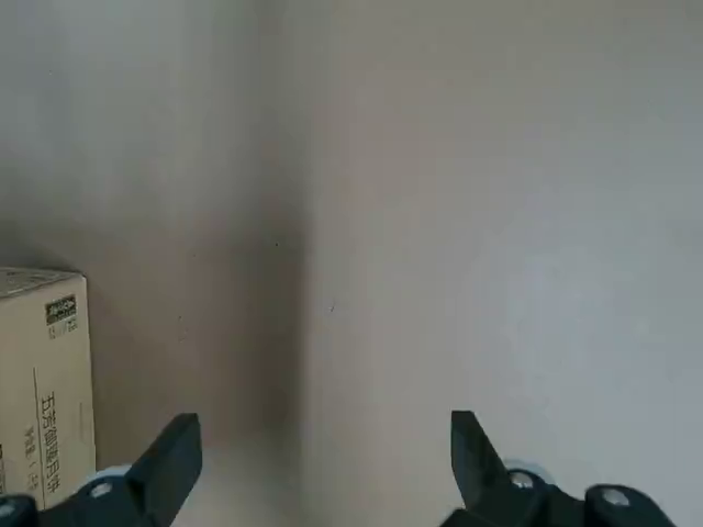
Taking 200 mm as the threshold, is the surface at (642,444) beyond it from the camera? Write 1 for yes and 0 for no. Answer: 1
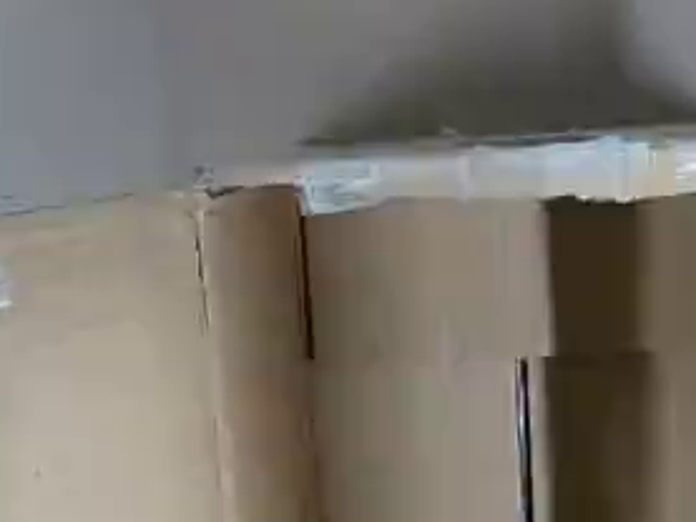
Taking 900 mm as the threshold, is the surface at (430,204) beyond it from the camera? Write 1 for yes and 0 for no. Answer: 0
